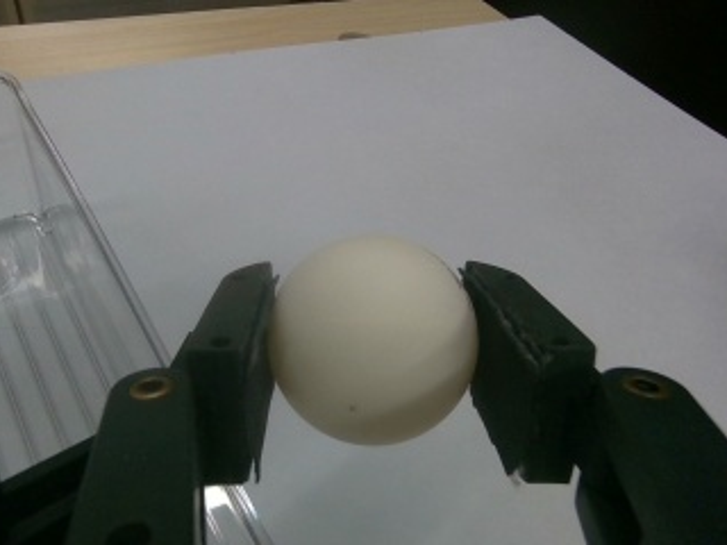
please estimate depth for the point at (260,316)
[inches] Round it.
3 in.
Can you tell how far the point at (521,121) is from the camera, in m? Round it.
0.42 m.
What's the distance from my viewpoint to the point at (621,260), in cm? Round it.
34 cm.
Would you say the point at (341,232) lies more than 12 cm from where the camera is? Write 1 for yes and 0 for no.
1
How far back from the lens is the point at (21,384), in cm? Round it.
17 cm.
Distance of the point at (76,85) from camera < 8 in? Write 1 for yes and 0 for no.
0
